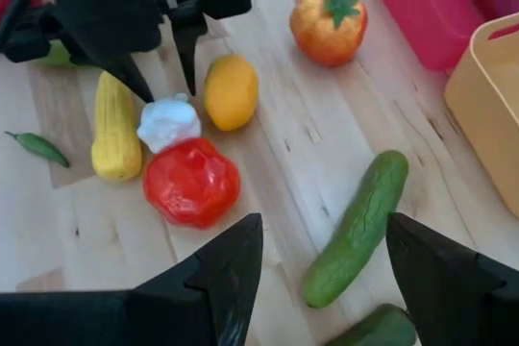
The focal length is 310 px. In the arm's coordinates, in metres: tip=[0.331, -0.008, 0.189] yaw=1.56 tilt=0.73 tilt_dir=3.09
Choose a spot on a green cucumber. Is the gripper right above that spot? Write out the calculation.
Green cucumber: at (358, 226)
Going straight down, the gripper lands at: (300, 269)
Offset right in the image ≈ 0.048 m
Offset up in the image ≈ 0.033 m
Image right, in the arm's axes = (cos(yaw), sin(yaw)) = (cos(1.56), sin(1.56)) = (0.011, 1.000)
Image up, in the arm's axes = (-sin(yaw), cos(yaw)) = (-1.000, 0.011)
Move = offset right × image right + offset up × image up = 0.048 × (0.011, 1.000) + 0.033 × (-1.000, 0.011) = (-0.032, 0.048) m
Goal = tip + move = (0.331, -0.008) + (-0.032, 0.048) = (0.299, 0.040) m
Distance to move = √((-0.032)² + 0.048²) = 0.058 m
Lined up (within 0.02 m)? 0.058 ≥ 0.02, so no
